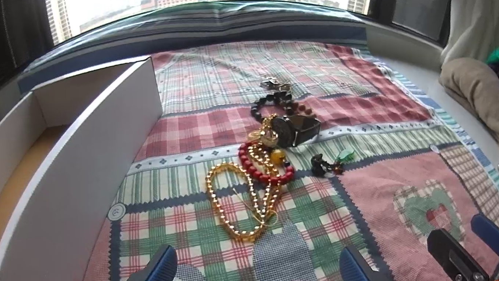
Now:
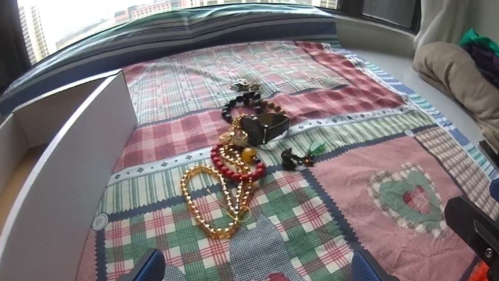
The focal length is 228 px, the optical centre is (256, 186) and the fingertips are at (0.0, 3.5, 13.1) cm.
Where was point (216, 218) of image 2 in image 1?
[241, 219]
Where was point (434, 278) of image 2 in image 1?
out of view
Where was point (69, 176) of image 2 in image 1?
[88, 162]
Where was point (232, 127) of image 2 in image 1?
[263, 126]
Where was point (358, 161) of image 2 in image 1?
[385, 173]
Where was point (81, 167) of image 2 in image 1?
[101, 154]
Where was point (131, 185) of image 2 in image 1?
[152, 177]
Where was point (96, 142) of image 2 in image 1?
[119, 129]
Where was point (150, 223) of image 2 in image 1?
[171, 218]
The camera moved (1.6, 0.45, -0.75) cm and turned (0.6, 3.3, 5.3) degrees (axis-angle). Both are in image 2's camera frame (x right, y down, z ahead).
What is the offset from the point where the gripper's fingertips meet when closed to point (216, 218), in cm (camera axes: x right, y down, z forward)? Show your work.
Match in image 1: (241, 219)
Lens distortion: small
Corrected for the turn = (241, 219) rotated by (-0.6, -3.3, -5.3) degrees = (231, 223)
Parallax in x = 231 − 216 = 15 px
Pixels from centre = 231 − 256 = -25 px
Depth = (focal length × move right − pixels from centre × move ahead) ÷ parallax = (228 × 1.6 − (-25) × (-0.75)) ÷ 15 = (364.8 − 18.75) ÷ 15 = 346.05 ÷ 15 = 23.1 cm
Right of the camera ≈ -4.2 cm
Down from the camera ≈ 3.3 cm
Offset = (right, down, depth) − fingertips = (-4.2, 3.3, 23.1) − (0.0, 3.5, 13.1) = (-4.2, -0.2, 10.0) cm
Between the fingers? no
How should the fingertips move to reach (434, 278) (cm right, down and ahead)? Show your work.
Match in image 1: out of view, so can't triangulate
Estimated depth ≈ 17.1 cm
Right of the camera ≈ 18.8 cm
Down from the camera ≈ 9.7 cm
Offset = (right, down, depth) − fingertips = (18.8, 9.7, 17.1) − (0.0, 3.5, 13.1) = (18.8, 6.2, 4.0) cm
Between the fingers? no
